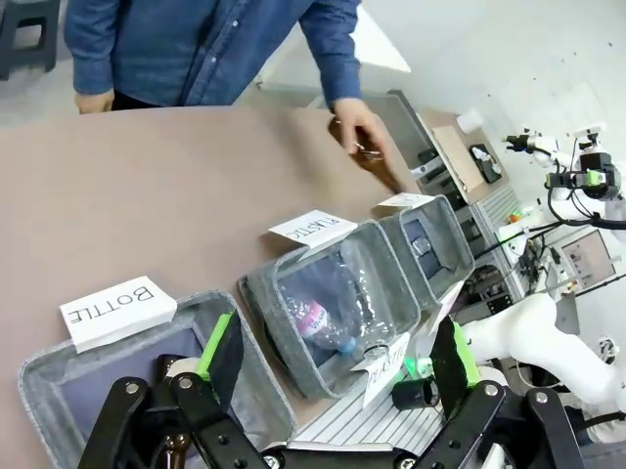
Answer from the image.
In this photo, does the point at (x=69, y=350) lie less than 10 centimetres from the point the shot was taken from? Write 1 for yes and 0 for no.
0
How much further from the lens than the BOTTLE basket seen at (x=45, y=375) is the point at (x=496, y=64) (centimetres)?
Something like 226.0 centimetres.
